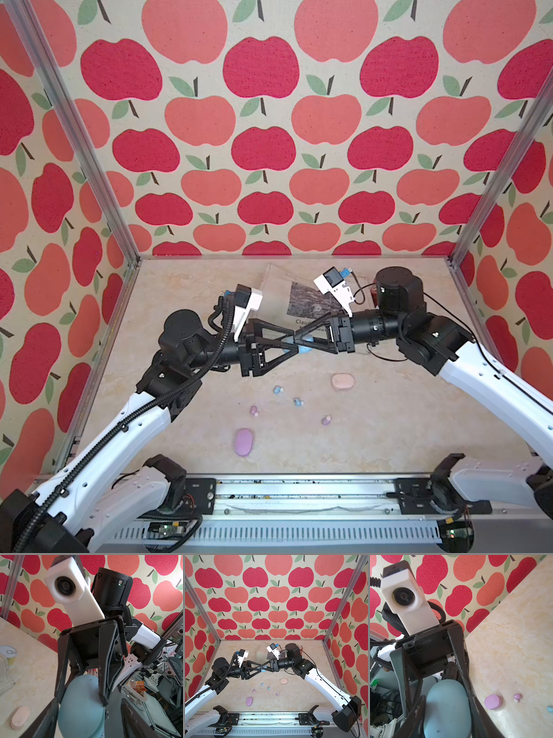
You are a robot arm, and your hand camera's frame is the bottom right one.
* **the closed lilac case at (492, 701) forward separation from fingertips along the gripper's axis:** 18.1 cm.
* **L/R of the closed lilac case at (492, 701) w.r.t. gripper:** Right.
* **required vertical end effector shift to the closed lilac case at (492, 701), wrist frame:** 25.2 cm down.
